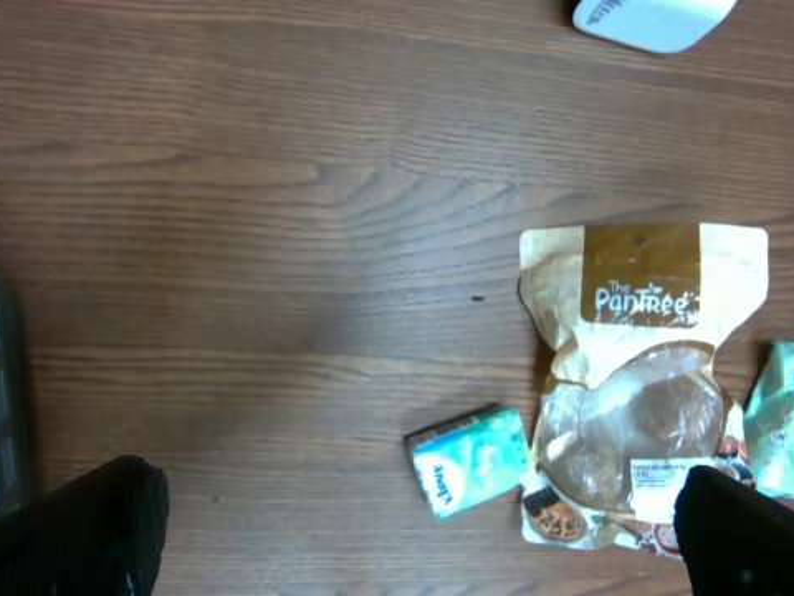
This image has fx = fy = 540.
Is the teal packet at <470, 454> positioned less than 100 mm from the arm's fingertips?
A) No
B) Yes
A
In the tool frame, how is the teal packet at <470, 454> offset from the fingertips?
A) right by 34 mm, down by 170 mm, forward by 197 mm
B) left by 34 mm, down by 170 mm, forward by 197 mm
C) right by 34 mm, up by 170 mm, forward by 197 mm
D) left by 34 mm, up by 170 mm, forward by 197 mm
A
